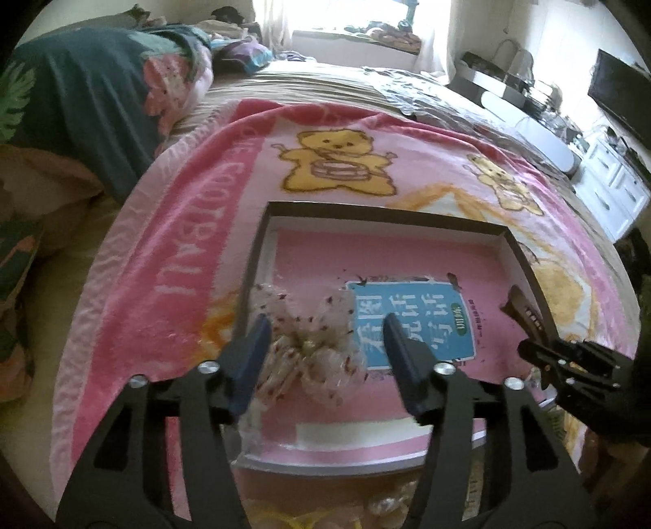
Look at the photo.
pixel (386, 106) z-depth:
63.9 centimeters
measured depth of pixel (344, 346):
15.8 centimeters
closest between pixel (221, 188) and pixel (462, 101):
Pixel (221, 188)
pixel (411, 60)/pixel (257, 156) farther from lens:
Pixel (411, 60)
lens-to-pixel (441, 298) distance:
22.6 centimeters
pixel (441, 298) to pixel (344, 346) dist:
12.3 centimeters
